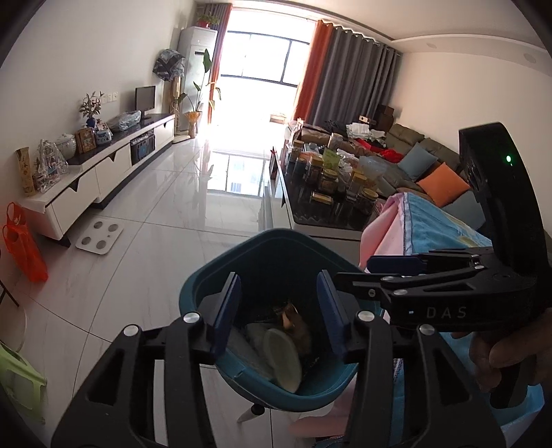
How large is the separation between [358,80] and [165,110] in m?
3.217

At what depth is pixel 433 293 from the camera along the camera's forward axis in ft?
0.293

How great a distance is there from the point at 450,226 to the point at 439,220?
0.036 meters

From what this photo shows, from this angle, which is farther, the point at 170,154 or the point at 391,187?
the point at 170,154

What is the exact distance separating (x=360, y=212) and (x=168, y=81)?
299.7 cm

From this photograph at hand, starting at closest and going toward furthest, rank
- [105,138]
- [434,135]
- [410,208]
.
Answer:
[410,208], [105,138], [434,135]

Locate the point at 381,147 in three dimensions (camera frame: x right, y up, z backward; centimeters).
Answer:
(142.0, 103.9, -253.0)

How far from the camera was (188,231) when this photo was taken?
1253 millimetres

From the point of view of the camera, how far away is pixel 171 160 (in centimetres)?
207.9

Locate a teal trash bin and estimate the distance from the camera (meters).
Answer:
(276, 237), 0.286 meters

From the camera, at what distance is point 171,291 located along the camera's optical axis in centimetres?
87.3

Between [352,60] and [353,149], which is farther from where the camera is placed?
[352,60]

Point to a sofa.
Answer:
[412,142]

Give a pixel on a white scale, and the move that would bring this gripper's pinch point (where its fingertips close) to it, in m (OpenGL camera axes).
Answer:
(100, 237), offset (-1.102, -0.056, -0.844)

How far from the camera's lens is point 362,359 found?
0.196ft

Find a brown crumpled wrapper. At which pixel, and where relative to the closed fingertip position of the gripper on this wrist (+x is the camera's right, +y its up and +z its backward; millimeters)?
(293,317), offset (27, -128, -210)

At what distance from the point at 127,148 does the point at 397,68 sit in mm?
4406

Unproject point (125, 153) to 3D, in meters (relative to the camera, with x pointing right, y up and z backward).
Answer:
(-1.273, 0.588, -1.369)

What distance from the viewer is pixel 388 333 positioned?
6.1cm

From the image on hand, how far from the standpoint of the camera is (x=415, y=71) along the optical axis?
2280mm

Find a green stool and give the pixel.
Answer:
(20, 382)

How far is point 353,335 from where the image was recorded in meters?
0.067

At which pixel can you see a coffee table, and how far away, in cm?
[327,220], 89.8 cm
